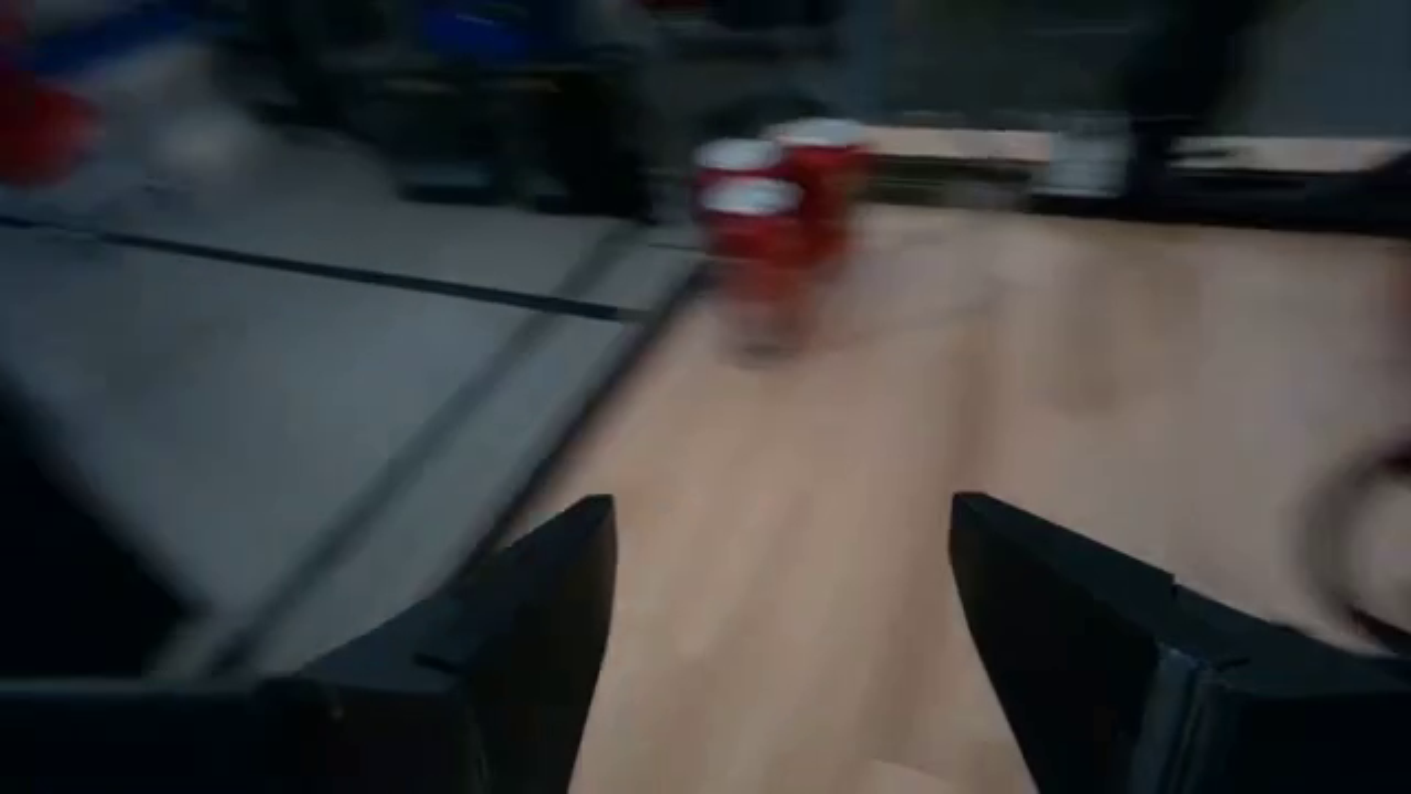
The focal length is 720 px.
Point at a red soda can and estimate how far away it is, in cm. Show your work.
Location: (752, 206)
Endpoints: (748, 180), (770, 348)
Apparent size = √((770 − 748)² + (348 − 180)²) = 169 px
Physical size ≈ 12.7 cm
Distance from the camera = focal length × physical size ÷ apparent size = 720 × 12.7 ÷ 169 = 54.1 cm
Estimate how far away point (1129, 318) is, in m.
0.550
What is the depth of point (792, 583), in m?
0.422
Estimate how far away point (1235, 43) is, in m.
0.508
